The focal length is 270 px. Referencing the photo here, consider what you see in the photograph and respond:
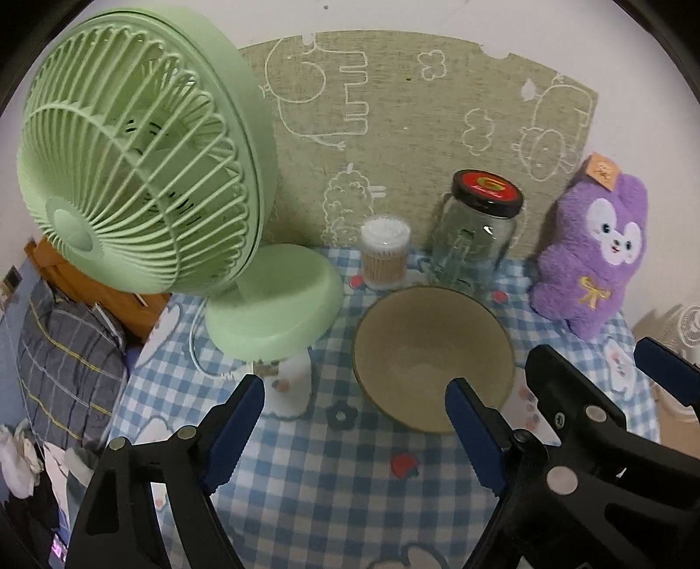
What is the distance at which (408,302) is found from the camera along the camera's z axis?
22.6 cm

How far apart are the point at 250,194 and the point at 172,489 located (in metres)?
0.114

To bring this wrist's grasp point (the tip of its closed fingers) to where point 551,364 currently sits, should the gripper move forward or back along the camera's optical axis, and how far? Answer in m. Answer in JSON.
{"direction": "back", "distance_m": 0.056}

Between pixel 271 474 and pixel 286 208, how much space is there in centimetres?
30.6

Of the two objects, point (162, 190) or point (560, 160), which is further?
point (560, 160)

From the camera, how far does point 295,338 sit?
0.267 m

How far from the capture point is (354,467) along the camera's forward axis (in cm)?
19.6

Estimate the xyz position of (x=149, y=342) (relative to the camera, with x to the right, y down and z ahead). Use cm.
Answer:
(-26.8, 4.8, 27.7)

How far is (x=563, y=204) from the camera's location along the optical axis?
228 millimetres

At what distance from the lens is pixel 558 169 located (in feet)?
0.725

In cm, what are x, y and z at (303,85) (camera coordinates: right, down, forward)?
(-5.1, -22.5, 20.3)

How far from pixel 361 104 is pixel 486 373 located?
278 millimetres

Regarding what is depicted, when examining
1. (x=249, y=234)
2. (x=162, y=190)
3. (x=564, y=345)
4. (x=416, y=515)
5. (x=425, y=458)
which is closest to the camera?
(x=162, y=190)

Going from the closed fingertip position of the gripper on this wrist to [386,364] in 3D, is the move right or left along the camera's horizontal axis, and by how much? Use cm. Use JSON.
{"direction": "right", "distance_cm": 2.8}

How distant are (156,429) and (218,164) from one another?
273mm

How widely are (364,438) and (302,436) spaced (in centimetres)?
5.4

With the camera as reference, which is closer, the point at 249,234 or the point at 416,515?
the point at 249,234

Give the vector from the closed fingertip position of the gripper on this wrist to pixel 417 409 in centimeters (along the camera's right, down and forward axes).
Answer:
(4.8, 4.3, 5.6)

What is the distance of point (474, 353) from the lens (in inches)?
8.28

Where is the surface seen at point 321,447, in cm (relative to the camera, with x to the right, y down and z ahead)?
(-2.7, 12.3, 20.8)

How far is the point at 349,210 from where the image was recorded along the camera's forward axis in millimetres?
323

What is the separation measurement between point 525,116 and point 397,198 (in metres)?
0.188

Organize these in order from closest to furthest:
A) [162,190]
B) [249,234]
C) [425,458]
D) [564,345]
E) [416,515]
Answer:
[162,190] < [249,234] < [416,515] < [425,458] < [564,345]

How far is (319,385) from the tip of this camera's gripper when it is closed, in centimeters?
12.6

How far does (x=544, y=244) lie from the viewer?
307 millimetres

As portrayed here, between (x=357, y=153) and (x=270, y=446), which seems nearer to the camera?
(x=270, y=446)

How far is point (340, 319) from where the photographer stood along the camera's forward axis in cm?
29.1
